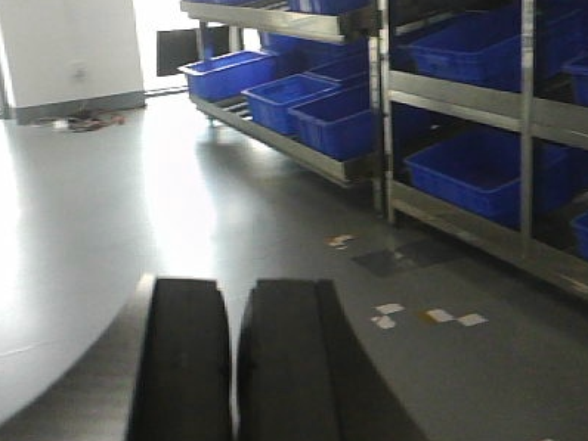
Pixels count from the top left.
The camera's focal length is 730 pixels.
Question: From where this photo was taken, how far away is the spot at pixel (25, 416)?
a) 0.04 meters
b) 0.08 meters
c) 0.01 meters
d) 0.02 meters
Answer: b

Question: From where this photo was taken, how far away is the shelves located at (384, 21)?
a) 3.85 meters
b) 2.46 meters
Answer: b

Question: From where this photo was taken, how far away is the spot at pixel (318, 205)?
a) 0.85 meters
b) 1.59 meters
c) 2.95 meters
d) 0.46 meters
Answer: c

Question: From where this photo was taken, how far away is the spot at pixel (373, 269)?
a) 1.35 meters
b) 7.51 meters
c) 2.39 meters
d) 4.24 meters
Answer: c

Question: From where this photo was taken, how far away is the spot at pixel (118, 179)?
a) 3.43 meters
b) 1.69 meters
c) 2.40 meters
Answer: a

Question: From where this photo was taken, how far away is the spot at pixel (491, 244)?
a) 2.26 meters
b) 1.04 meters
Answer: a

Question: What depth does the camera see the spot at pixel (318, 83) at?
a) 3.47 meters
b) 1.65 meters
Answer: a

Question: So how far away from us is the spot at pixel (305, 359) in this picture?
a) 0.07 meters
b) 0.09 meters
c) 0.13 meters
Answer: b

